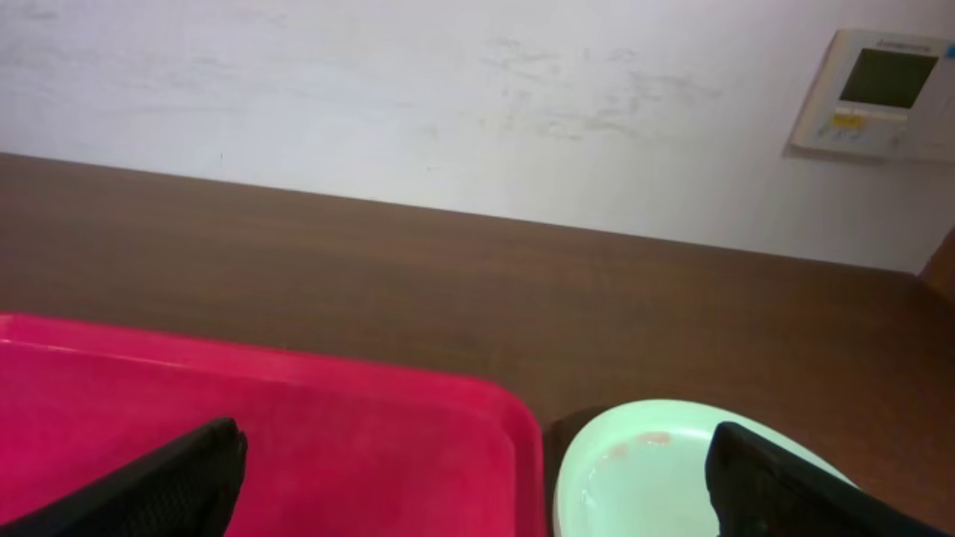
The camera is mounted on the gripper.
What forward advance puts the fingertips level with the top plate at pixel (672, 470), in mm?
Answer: 148
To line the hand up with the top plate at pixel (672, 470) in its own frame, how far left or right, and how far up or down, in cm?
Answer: right 12.2, down 16.7
